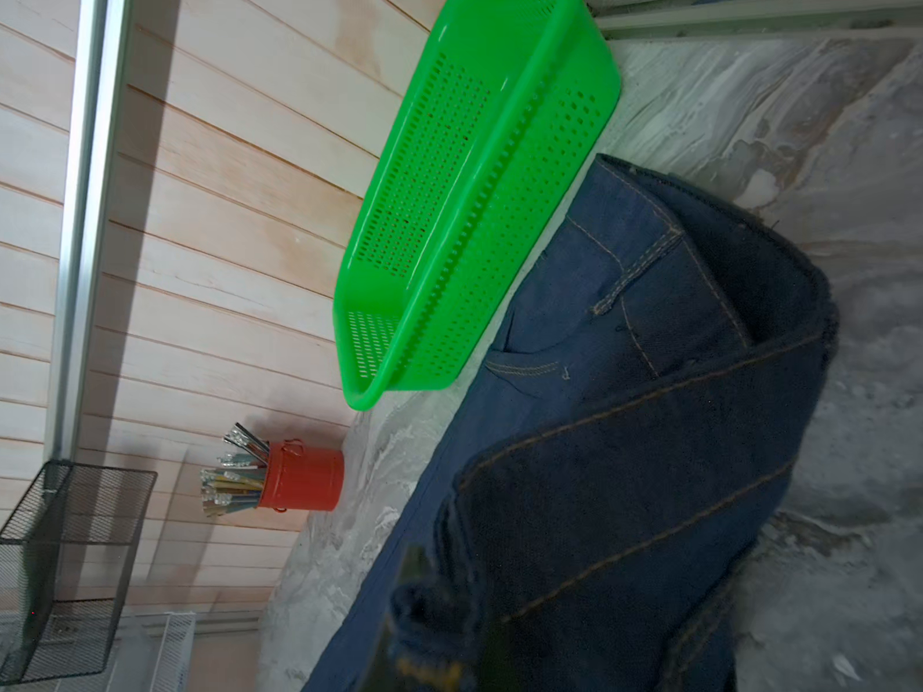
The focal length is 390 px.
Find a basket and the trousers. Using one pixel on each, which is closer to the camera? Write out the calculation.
Basket: at (507, 107), depth ≈ 24.1 cm
Trousers: at (677, 276), depth ≈ 21.3 cm
Compare the depths: 21.3 < 24.1
Answer: trousers
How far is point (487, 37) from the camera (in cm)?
40.4
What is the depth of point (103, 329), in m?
0.51
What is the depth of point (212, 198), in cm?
46.0
